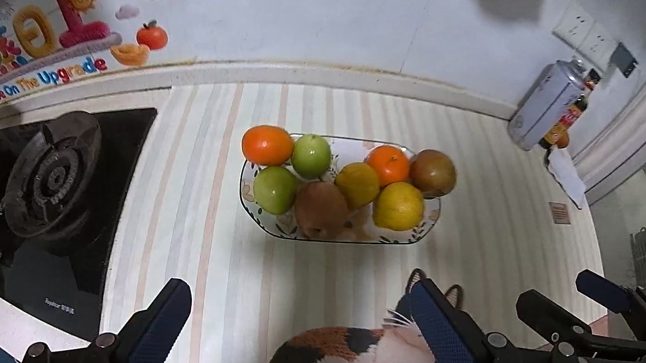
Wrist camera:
Question: What's the depth to the fruit plate located at (346, 150)?
Answer: 403 millimetres

Question: Grasp planning: width of the small orange located at (265, 145)?
Answer: 64 millimetres

Question: Using depth, how far is the small orange located at (265, 145) from the fruit plate located at (346, 150)?
Answer: 131 millimetres

Question: what depth is the black gas stove located at (63, 187) at
Answer: 340 millimetres

